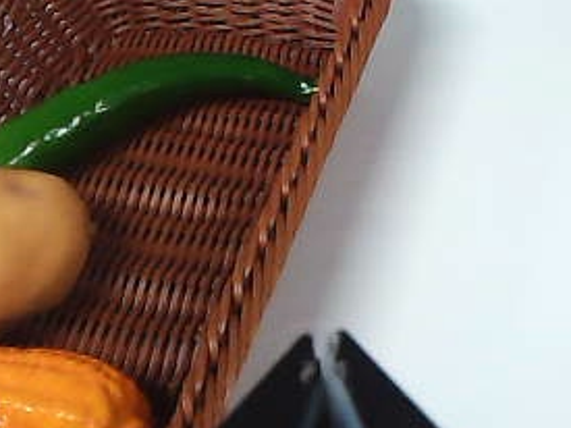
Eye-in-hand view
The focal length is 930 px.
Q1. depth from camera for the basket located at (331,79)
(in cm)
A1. about 35.0 cm

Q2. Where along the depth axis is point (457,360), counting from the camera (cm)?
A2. about 34.2 cm

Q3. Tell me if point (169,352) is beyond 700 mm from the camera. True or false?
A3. false

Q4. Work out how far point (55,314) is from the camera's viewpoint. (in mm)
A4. about 374 mm

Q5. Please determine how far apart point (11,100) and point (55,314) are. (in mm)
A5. about 120 mm

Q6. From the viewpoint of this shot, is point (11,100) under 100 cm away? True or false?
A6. true

